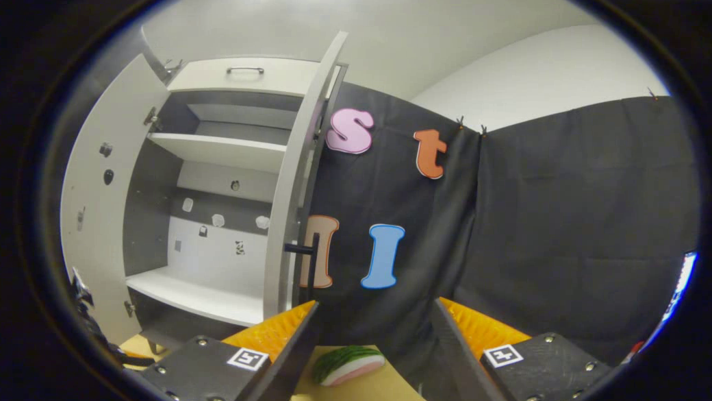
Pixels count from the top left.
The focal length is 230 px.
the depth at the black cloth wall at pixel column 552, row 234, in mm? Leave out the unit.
570
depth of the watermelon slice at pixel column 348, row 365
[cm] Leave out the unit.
53
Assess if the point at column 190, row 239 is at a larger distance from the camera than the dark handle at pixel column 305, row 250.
yep
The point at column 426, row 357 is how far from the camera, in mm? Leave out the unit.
876
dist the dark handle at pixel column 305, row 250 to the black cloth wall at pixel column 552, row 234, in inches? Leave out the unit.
34
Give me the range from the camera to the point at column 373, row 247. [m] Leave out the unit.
0.87
